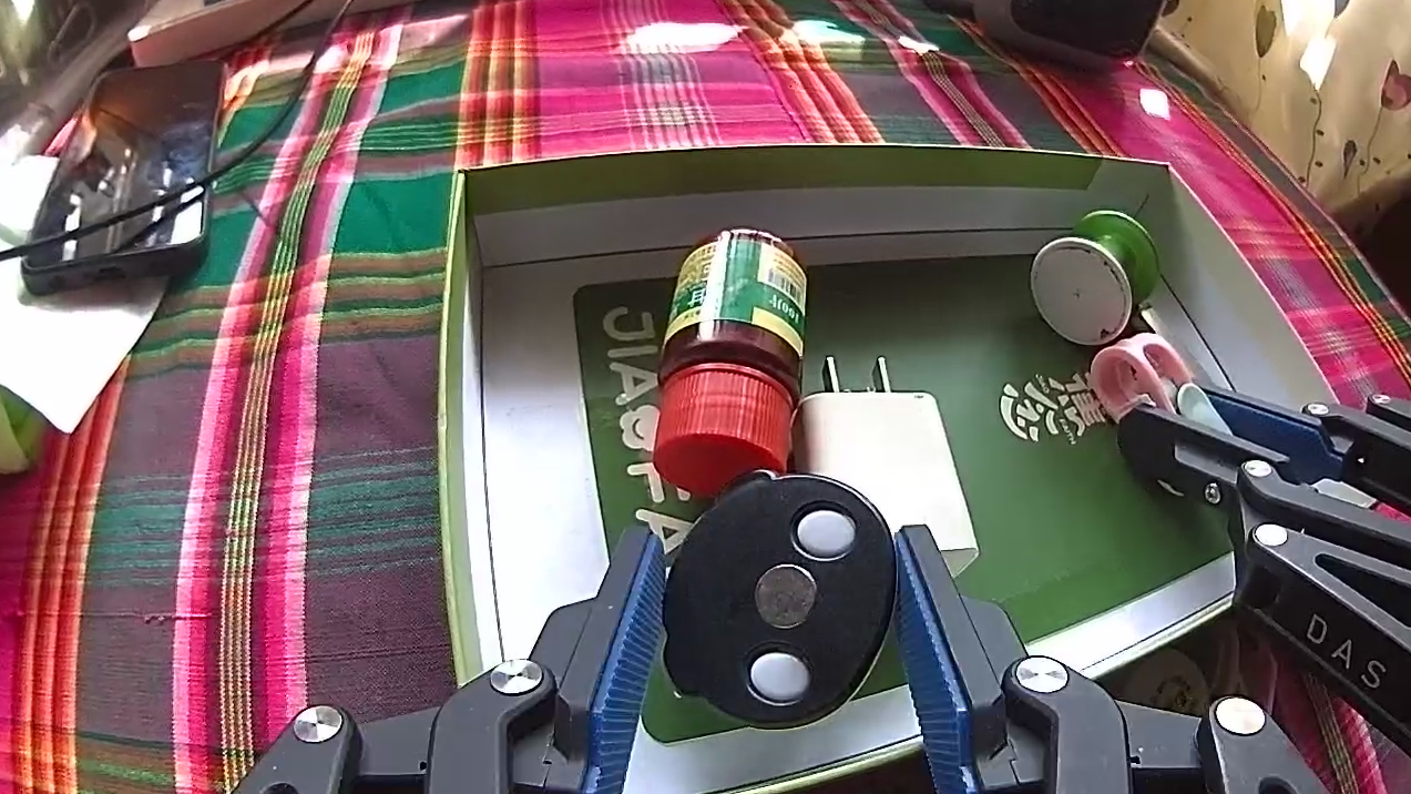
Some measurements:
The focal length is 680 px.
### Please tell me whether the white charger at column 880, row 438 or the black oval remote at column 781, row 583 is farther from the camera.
white charger

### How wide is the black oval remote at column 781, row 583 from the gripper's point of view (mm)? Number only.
37

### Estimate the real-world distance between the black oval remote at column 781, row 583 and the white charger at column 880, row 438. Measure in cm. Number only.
4.5

